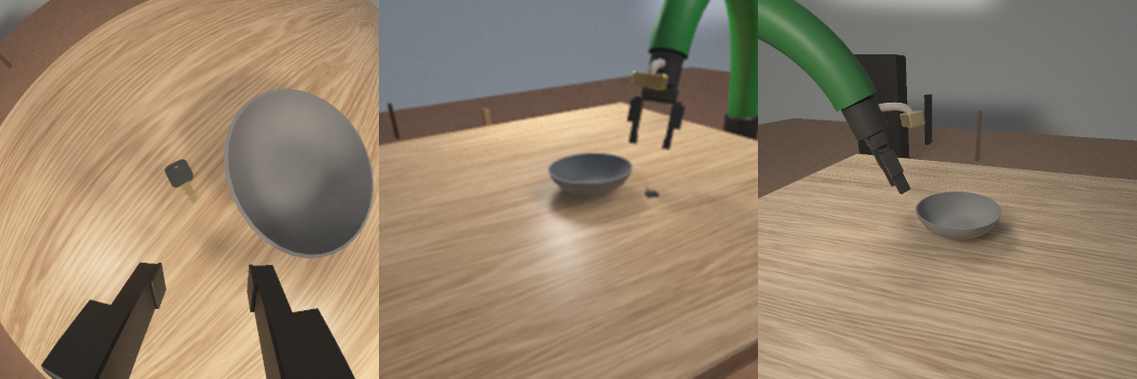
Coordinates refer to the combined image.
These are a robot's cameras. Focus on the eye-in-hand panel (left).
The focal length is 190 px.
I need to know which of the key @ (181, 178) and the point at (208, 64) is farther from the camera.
the point at (208, 64)
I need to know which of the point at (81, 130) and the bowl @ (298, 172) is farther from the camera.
the point at (81, 130)
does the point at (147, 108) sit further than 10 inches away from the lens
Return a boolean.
false
